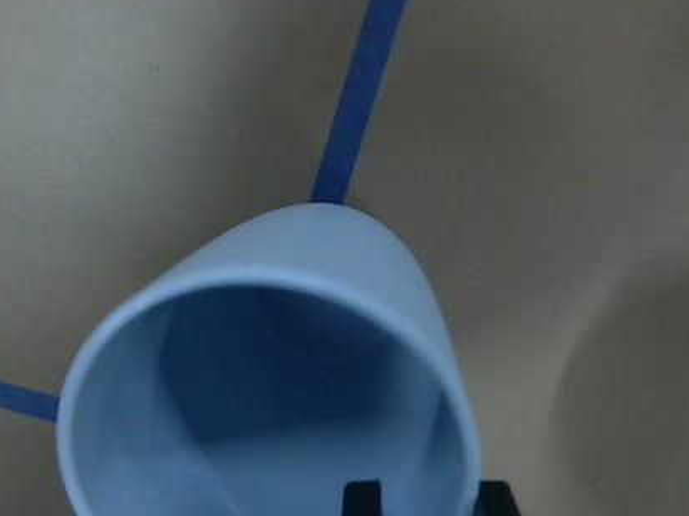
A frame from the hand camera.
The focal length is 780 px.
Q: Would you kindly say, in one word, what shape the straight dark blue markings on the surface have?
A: Strips
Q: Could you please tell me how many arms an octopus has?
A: Eight arms
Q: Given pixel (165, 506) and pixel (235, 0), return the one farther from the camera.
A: pixel (235, 0)
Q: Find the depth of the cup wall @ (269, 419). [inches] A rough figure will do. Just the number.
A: 8
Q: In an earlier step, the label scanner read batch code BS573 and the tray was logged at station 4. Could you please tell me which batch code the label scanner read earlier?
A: Batch code BS573
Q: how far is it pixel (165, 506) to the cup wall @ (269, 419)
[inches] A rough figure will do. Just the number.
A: 2
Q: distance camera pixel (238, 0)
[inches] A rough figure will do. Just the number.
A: 9
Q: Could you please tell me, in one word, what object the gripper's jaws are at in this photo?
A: Cup
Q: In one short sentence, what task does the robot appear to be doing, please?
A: It seems to be grasping a light blue cup by its rim.
